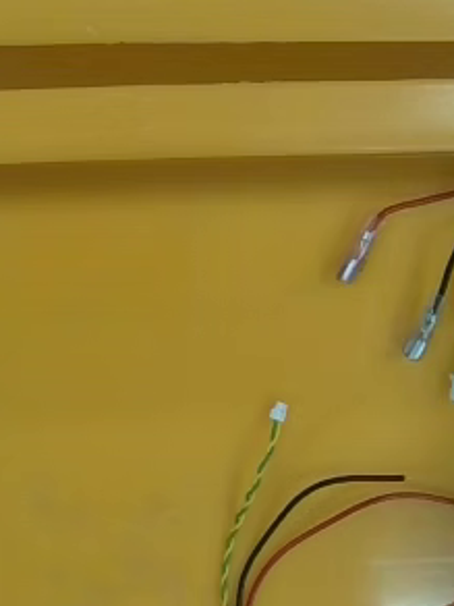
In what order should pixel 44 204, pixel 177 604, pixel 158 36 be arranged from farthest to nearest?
pixel 177 604 → pixel 44 204 → pixel 158 36

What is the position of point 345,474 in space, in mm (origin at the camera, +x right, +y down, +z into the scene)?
(38, 56, 272)

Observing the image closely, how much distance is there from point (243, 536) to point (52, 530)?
2.48 inches

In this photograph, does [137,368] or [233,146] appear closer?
[233,146]

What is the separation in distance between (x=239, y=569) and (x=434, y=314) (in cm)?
10.4

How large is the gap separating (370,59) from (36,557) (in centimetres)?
18.1

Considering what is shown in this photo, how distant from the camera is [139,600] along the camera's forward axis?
0.271m

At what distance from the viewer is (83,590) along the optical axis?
266 mm

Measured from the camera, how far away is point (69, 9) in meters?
0.165

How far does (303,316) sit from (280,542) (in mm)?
78

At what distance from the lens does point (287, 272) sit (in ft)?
0.828

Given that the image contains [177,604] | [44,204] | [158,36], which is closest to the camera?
[158,36]

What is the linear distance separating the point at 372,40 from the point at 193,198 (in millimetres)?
80

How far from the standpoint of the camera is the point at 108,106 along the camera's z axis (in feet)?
0.558

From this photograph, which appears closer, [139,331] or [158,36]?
[158,36]

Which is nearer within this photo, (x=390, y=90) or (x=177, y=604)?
(x=390, y=90)

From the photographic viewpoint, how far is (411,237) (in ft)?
0.840

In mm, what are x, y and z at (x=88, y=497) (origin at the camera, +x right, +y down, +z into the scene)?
(-45, 63, 259)

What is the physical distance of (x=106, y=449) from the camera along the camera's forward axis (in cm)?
25.6

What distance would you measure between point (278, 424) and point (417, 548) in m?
0.068

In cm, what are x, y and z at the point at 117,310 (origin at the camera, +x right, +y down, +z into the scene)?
(-3.3, 0.2, 24.6)

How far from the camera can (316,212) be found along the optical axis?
0.818ft

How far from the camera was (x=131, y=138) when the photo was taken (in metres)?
0.172
